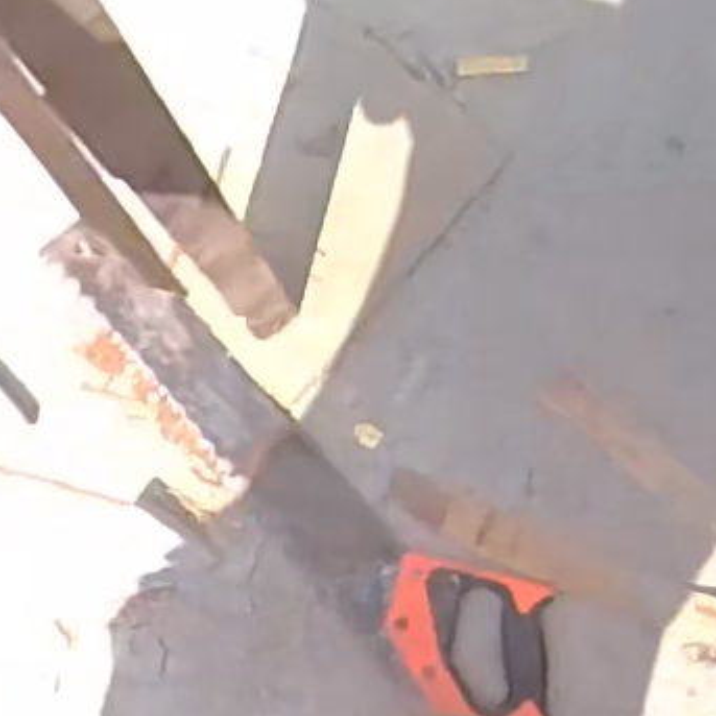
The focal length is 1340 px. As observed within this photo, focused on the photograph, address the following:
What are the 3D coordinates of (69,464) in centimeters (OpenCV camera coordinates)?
(-23.6, 8.8, 111.7)

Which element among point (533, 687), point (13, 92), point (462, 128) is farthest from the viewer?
point (462, 128)

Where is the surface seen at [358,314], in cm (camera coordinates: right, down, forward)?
(0.0, -3.7, 113.3)

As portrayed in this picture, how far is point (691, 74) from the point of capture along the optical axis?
1.156 m

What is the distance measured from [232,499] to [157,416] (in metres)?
0.094

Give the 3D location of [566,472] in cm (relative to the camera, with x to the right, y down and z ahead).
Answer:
(17.0, 9.3, 108.2)

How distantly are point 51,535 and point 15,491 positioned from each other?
0.048 meters

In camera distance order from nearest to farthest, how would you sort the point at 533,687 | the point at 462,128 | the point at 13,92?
1. the point at 13,92
2. the point at 533,687
3. the point at 462,128

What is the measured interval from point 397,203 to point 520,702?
1.394 feet

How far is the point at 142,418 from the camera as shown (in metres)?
1.118

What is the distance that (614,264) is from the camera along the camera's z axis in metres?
1.110

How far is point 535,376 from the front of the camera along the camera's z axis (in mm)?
1103

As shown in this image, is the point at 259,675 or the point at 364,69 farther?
the point at 364,69

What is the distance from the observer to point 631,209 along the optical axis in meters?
1.115

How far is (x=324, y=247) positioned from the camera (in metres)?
1.145

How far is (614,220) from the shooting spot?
1.117 m

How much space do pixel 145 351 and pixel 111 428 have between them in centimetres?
6.9

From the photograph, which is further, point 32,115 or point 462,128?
point 462,128

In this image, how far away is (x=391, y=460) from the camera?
110.4cm

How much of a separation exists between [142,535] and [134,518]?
0.016m

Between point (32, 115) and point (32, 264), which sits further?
point (32, 264)

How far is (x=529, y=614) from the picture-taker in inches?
41.52

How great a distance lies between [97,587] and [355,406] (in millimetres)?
255
